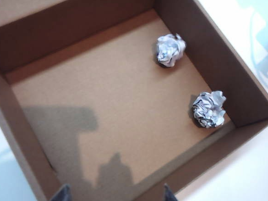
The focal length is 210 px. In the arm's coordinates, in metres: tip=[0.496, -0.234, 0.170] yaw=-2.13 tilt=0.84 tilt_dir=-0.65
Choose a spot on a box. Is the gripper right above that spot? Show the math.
Box: pixel (14, 114)
Where the gripper would land: (114, 186)
Offset right in the picture: about -0.092 m
Offset up in the picture: about 0.059 m
Picture right, in the arm's axes = (cos(yaw), sin(yaw)) = (cos(-2.13), sin(-2.13)) = (-0.531, -0.848)
Picture up, in the arm's axes = (-sin(yaw), cos(yaw)) = (0.848, -0.531)
Move = offset right * picture right + offset up * picture up = -0.092 * (-0.531, -0.848) + 0.059 * (0.848, -0.531) = (0.099, 0.047) m
Target = tip + move = (0.496, -0.234) + (0.099, 0.047) = (0.595, -0.187) m
Distance to move = sqrt(0.099^2 + 0.047^2) = 0.110 m
Lined up (within 0.02 m)? 0.110 >= 0.02, so no
